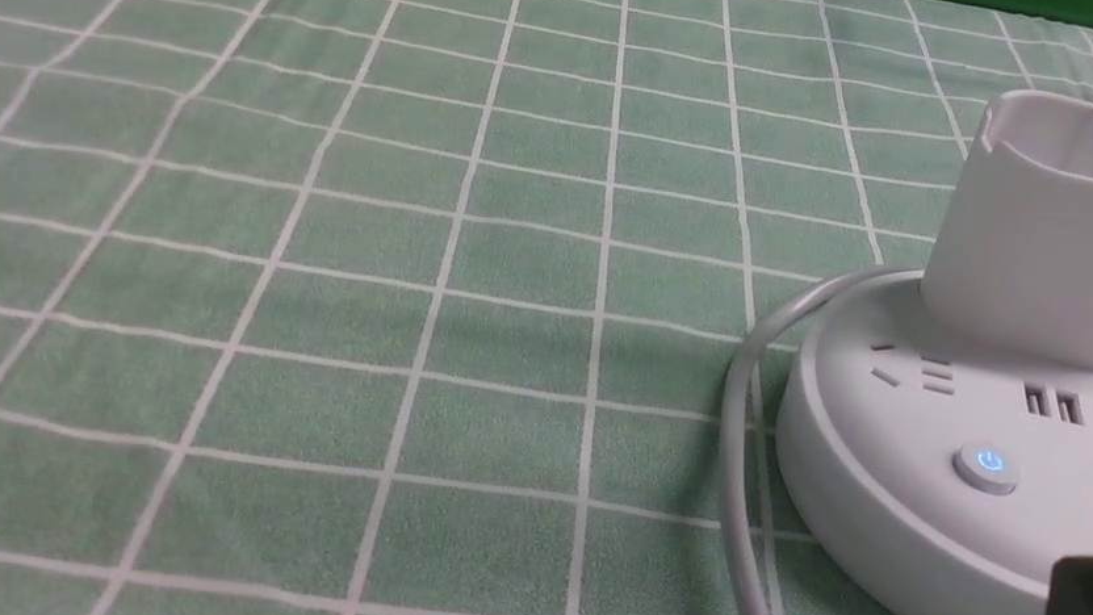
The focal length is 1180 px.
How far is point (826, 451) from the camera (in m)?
0.30
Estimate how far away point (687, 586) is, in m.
0.29
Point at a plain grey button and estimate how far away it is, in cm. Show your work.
Pixel: (985, 468)
Edges: (963, 445), (1010, 492)
Size in pixels = sqrt((1010 - 963)^2 + (492 - 445)^2) = 66 px
Actual size ≈ 1.6 cm
Depth = focal length * actual size / size in pixels = 1180 * 1.6 / 66 = 28.6 cm
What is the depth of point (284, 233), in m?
0.37
